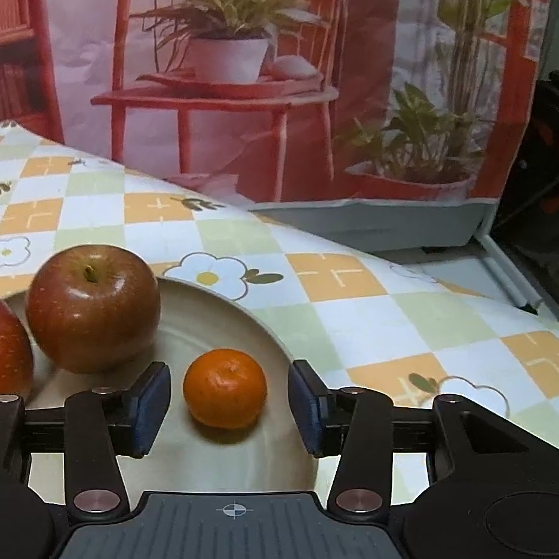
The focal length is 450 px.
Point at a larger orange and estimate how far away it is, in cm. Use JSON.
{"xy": [224, 386], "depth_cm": 18.0}
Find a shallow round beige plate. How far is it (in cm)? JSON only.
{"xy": [191, 458], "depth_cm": 17.7}
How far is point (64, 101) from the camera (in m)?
0.730
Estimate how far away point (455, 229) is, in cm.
104.8
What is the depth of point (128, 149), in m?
0.816
